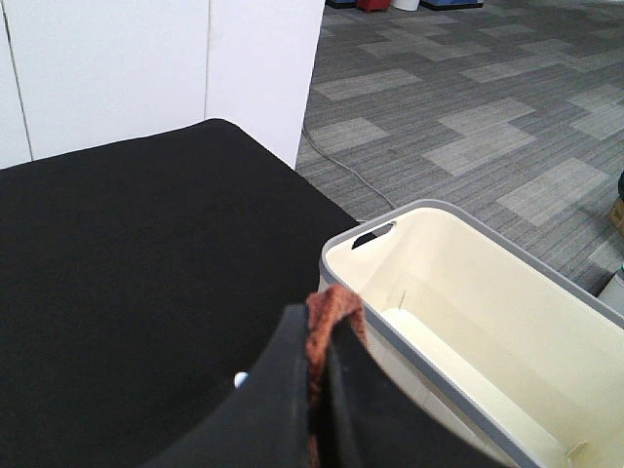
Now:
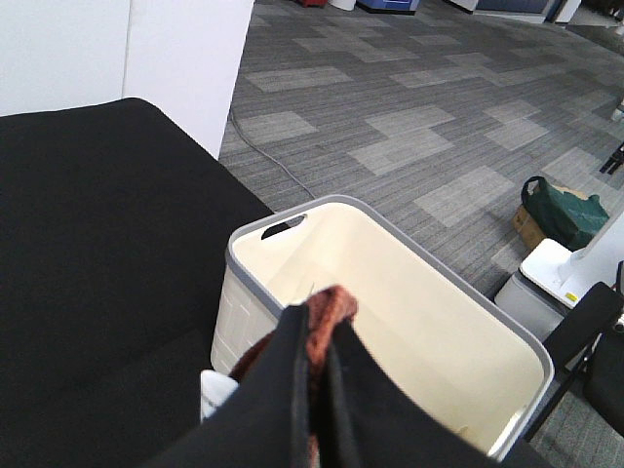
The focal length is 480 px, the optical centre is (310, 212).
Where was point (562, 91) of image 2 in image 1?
out of view
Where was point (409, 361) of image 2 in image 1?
[515, 372]
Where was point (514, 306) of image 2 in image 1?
[621, 306]
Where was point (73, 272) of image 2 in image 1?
[173, 288]
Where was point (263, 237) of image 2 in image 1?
[353, 247]
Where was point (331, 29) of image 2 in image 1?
[396, 32]
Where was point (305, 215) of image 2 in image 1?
[394, 223]
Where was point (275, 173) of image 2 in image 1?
[349, 180]
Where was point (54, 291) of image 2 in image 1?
[157, 307]
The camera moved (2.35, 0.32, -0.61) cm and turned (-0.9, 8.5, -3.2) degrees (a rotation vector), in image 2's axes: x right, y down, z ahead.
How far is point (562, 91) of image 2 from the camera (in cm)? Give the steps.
Same point in image 1: out of view, so can't triangulate
Depth ≈ 536.3 cm
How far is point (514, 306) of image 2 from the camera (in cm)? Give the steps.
Same point in image 1: (621, 306)
Lens distortion: small
Corrected for the turn = (621, 306) rotated by (0.9, -8.5, 3.2) degrees = (523, 305)
Parallax in x = 523 - 514 = 9 px, too small to triangulate
Depth ≈ 209.9 cm
